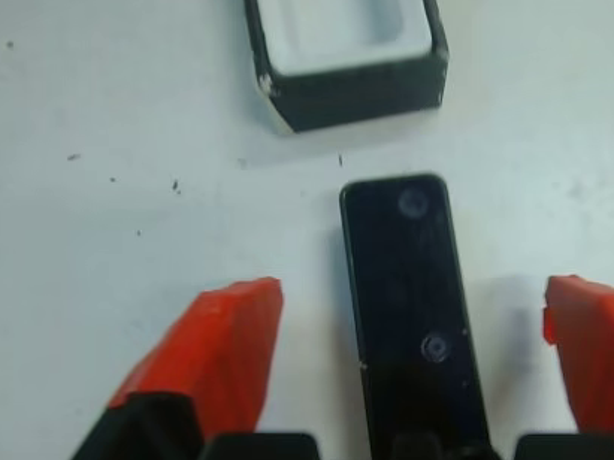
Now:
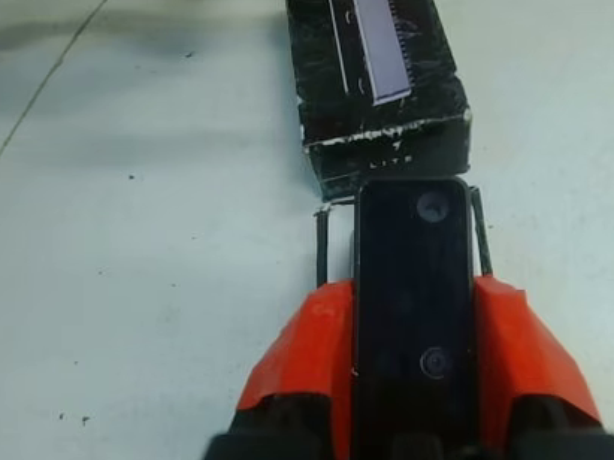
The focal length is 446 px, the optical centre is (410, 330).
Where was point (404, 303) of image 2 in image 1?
moved
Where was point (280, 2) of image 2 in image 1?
out of view
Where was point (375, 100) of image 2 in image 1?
out of view
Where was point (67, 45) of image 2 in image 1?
out of view
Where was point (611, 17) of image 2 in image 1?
out of view
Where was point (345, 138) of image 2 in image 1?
moved
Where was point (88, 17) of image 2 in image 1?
out of view
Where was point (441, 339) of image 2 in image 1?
moved
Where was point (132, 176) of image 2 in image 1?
out of view
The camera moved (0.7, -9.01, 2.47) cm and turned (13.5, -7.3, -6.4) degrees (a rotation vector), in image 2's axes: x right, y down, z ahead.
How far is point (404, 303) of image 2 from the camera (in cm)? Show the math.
Same point in image 1: it moved, so can't triangulate
Depth by eye: about 11.1 cm
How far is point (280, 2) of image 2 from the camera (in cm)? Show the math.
Same point in image 1: out of view, so can't triangulate
Depth by eye: about 21.5 cm
